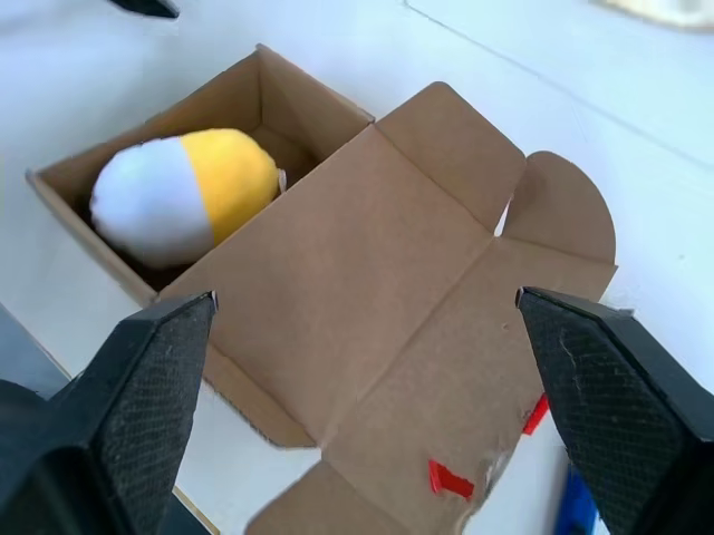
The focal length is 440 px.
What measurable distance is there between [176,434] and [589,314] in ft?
0.251

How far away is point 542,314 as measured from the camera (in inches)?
3.63

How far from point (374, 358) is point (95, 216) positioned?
15.2 cm

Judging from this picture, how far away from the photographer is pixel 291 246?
210 mm

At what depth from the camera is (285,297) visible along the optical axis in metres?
0.203

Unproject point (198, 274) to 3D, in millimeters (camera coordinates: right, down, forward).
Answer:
(-67, 3, 192)

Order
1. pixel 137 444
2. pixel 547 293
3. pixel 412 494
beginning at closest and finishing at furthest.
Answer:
pixel 137 444 → pixel 547 293 → pixel 412 494

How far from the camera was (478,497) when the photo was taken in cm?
18.7

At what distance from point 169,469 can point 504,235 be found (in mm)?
230

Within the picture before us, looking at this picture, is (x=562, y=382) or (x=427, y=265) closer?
(x=562, y=382)

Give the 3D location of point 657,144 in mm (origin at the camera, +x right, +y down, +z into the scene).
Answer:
(250, -101, 352)

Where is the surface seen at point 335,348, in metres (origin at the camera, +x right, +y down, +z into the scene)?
(-0.007, 0.038, 0.210)

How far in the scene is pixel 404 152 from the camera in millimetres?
247

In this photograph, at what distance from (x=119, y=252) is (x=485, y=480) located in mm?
202

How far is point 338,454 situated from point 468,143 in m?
0.172

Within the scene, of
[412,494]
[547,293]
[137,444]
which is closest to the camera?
[137,444]

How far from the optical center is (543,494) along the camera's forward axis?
0.213 m

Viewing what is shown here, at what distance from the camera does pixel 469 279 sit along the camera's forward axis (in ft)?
0.807

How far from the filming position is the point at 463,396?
21.2 cm

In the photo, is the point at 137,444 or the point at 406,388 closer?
the point at 137,444

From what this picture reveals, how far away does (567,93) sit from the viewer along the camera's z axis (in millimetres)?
377

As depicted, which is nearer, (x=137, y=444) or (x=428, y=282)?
(x=137, y=444)

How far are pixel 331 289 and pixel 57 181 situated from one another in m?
0.142
